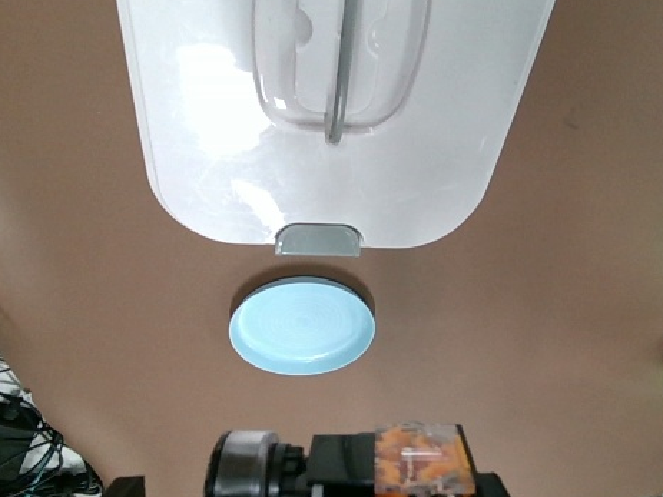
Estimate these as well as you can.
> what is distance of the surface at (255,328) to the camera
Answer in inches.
I'd say 28.1 in.
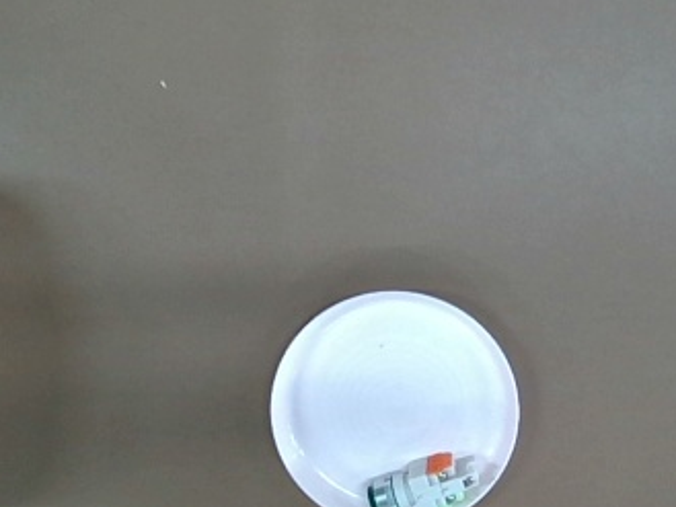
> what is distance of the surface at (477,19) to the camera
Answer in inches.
I'd say 22.5 in.
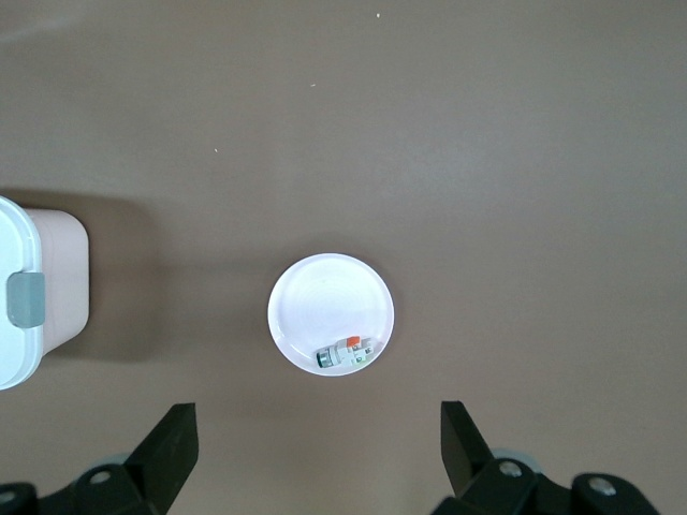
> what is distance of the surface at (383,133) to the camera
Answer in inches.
I'd say 23.2 in.
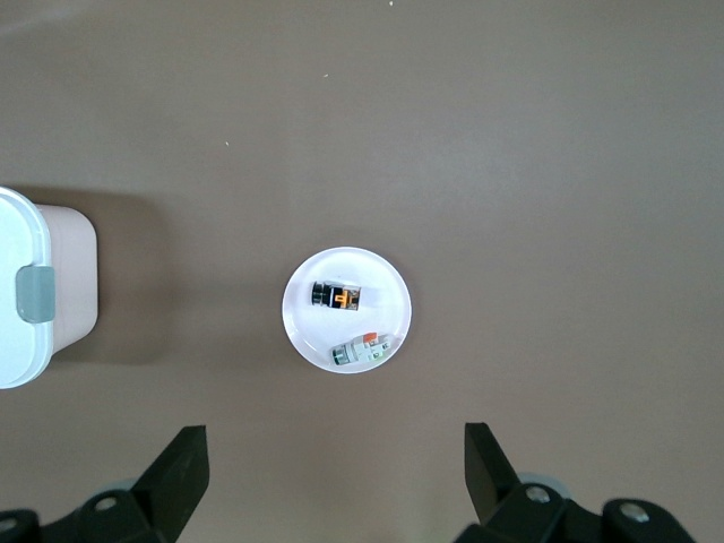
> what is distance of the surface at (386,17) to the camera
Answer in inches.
I'd say 23.3 in.
